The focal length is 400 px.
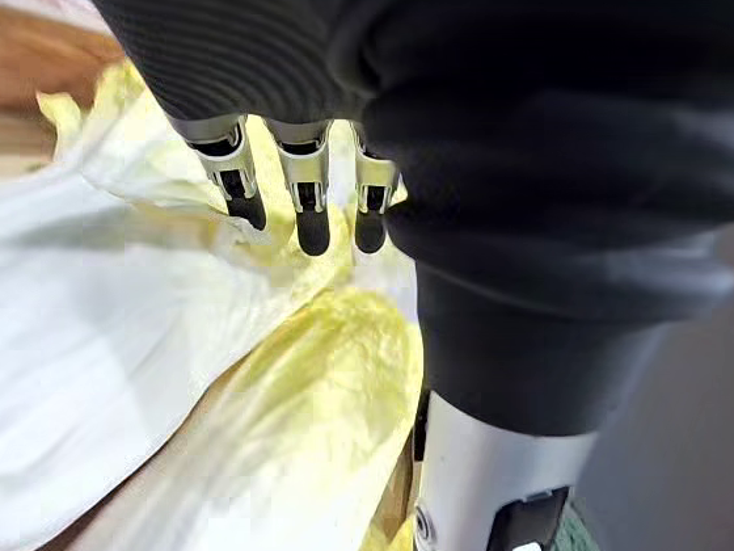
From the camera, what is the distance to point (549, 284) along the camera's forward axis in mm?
46

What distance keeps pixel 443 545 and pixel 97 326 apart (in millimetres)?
149

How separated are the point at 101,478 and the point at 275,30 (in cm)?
15.0

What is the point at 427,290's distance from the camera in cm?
6.2

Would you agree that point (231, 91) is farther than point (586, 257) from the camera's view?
Yes

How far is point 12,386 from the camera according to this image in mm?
138

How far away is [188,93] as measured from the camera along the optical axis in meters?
0.092

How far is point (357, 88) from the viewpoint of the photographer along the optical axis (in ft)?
0.217

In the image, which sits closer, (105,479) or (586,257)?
(586,257)

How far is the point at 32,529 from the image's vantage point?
0.114 meters

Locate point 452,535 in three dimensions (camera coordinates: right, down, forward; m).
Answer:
(0.023, 0.070, 0.101)

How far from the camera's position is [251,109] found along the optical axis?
3.62 inches

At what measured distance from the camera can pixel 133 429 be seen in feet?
0.476

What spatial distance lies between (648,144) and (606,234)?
0.011 metres

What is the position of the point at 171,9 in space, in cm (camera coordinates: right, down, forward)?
(-3.0, -4.1, 6.5)

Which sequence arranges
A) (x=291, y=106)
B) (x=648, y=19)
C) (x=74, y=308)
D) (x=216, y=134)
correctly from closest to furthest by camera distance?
(x=648, y=19), (x=291, y=106), (x=216, y=134), (x=74, y=308)

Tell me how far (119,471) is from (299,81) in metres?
0.142

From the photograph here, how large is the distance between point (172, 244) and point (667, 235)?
18.5cm

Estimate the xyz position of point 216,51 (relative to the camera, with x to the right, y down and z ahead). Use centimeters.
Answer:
(-2.6, -3.9, 7.3)

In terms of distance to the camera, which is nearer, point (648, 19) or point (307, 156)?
point (648, 19)

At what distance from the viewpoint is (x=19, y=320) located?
149mm

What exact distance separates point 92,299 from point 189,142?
8.5 cm

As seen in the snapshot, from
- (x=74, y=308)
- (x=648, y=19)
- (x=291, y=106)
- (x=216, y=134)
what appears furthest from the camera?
(x=74, y=308)
